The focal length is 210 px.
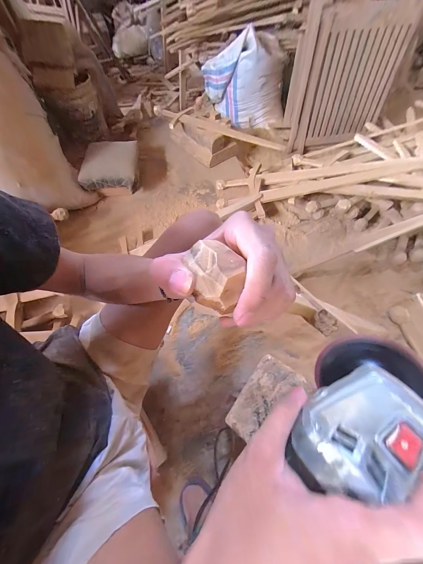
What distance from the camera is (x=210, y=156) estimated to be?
1.28m

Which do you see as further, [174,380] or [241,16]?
[241,16]

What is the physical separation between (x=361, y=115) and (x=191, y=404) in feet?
5.94

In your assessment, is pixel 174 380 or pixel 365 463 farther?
pixel 174 380

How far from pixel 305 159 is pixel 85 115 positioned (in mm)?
1432

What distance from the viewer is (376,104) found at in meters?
1.20

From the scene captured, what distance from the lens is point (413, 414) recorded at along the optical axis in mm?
138

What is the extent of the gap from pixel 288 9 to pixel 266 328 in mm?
1842

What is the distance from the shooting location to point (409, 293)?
0.82m

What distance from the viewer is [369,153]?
0.99 metres

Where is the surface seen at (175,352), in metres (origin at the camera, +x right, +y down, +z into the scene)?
(-0.134, 0.263, 0.766)

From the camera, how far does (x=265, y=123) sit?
1577 mm

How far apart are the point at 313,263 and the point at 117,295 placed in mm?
813

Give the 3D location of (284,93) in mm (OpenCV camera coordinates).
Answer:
(512, -1329, 1447)

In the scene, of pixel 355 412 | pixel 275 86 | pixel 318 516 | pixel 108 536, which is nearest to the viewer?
pixel 318 516

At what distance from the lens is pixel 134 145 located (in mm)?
1310

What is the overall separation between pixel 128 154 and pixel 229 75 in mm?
828

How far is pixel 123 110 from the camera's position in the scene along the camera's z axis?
210.3cm

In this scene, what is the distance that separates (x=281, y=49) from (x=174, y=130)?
797 millimetres

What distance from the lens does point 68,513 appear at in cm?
30.1

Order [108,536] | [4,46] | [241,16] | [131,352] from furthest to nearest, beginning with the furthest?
[241,16], [4,46], [131,352], [108,536]

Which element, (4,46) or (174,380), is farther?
(4,46)

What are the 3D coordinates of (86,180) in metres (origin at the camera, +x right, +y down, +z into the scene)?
(-0.659, -0.533, 1.079)
